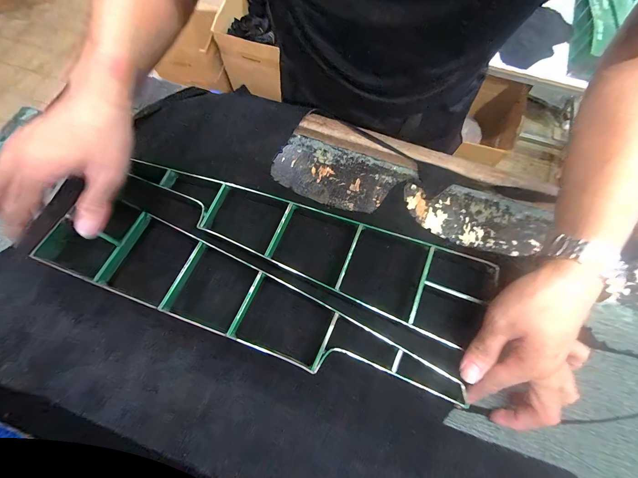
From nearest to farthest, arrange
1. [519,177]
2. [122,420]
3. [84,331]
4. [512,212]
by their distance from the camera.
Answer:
[122,420], [84,331], [512,212], [519,177]

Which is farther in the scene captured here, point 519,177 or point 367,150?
point 519,177

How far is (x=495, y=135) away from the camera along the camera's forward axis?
4.607 feet

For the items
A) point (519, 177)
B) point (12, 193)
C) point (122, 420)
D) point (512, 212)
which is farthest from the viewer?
point (519, 177)

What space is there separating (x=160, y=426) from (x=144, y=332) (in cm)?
9.9

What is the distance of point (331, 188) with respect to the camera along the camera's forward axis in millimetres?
396

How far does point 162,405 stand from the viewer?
0.925 feet

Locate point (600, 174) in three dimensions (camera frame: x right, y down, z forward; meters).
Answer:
(0.251, -0.058, 0.239)

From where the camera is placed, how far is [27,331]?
305 mm

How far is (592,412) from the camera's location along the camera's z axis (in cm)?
28.8

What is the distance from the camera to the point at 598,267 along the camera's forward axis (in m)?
0.223

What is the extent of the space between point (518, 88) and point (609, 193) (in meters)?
1.497

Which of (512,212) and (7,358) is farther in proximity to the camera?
(512,212)

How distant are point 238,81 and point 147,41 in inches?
53.40

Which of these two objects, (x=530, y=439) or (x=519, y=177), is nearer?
(x=530, y=439)

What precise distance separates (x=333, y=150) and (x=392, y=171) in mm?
96

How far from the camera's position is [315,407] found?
0.977 feet

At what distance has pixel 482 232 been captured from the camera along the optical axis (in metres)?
0.377

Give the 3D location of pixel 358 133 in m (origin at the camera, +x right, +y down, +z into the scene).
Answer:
(0.059, -0.157, 0.398)

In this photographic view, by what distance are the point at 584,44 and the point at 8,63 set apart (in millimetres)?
3086

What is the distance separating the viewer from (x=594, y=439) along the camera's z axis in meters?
0.278

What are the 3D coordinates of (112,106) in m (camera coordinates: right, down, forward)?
(-0.193, -0.125, 0.251)

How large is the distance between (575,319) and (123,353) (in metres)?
0.445
